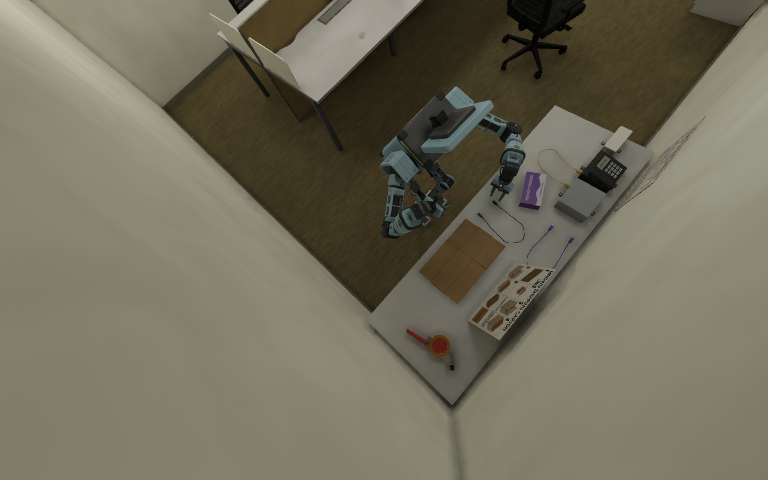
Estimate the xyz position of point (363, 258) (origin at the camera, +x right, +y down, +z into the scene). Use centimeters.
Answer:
(-18.4, 16.6, 262.3)

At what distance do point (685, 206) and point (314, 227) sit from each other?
8.284 ft

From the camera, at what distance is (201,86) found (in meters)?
3.819

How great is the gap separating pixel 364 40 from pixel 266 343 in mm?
2644

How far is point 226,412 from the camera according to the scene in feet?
1.141

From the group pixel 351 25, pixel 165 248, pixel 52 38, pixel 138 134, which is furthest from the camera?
pixel 351 25

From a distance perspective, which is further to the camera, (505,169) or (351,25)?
(351,25)

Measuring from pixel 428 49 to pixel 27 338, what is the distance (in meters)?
3.833

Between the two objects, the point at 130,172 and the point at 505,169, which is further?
the point at 505,169

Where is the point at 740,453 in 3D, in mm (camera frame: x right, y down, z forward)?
(310, 186, 254)

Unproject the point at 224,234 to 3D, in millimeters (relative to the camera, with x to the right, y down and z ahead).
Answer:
(-547, -19, 1000)

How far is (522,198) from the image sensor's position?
169.2cm

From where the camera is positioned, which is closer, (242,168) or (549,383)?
(549,383)

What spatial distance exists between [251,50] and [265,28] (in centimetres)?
21.1

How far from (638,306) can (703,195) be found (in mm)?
376

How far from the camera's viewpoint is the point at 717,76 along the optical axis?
1.821 meters

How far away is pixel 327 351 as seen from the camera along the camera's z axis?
31.51 inches

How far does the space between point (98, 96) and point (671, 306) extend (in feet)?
6.970

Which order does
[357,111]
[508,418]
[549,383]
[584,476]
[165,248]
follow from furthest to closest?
1. [357,111]
2. [508,418]
3. [549,383]
4. [165,248]
5. [584,476]

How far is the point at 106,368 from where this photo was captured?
0.280m

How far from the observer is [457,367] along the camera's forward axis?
1.527m

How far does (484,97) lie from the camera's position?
2924mm

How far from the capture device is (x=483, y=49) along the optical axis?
10.237 ft
